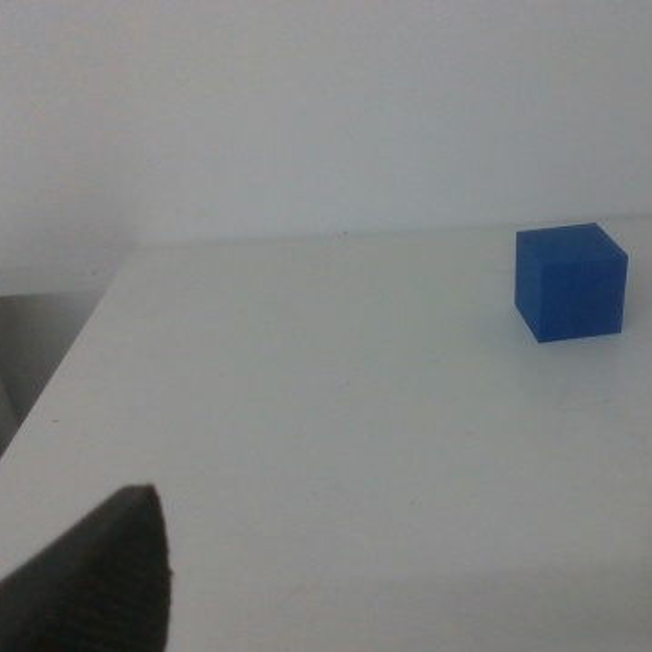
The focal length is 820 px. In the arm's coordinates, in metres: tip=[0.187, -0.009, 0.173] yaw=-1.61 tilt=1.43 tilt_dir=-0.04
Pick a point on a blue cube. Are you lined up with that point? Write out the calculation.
Blue cube: at (571, 281)
Where the gripper would land, going straight down: below the image
Gap right in the image ≈ 0.096 m
Gap up in the image ≈ 0.330 m
Image right, in the arm's axes = (cos(yaw), sin(yaw)) = (cos(-1.61), sin(-1.61)) = (-0.039, -0.999)
Image up, in the arm's axes = (-sin(yaw), cos(yaw)) = (0.999, -0.039)
Move = gap right × image right + gap up × image up = 0.096 × (-0.039, -0.999) + 0.330 × (0.999, -0.039) = (0.326, -0.109) m
Target = tip + move = (0.187, -0.009) + (0.326, -0.109) = (0.513, -0.118) m
Length of the move = √(0.326² + (-0.109)²) = 0.344 m
Lined up (within 0.02 m)? 0.344 ≥ 0.02, so no
